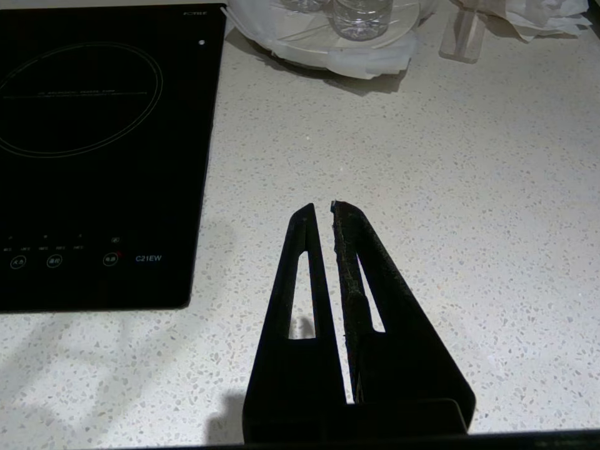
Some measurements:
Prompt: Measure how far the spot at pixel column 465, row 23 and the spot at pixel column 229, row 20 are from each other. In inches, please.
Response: 12

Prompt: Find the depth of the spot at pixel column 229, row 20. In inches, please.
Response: 21

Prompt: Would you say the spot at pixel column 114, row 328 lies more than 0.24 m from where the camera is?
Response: Yes

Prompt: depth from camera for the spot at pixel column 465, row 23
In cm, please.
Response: 49

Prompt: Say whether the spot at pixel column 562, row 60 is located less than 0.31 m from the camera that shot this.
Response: No

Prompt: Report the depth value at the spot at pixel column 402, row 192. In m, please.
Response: 0.37

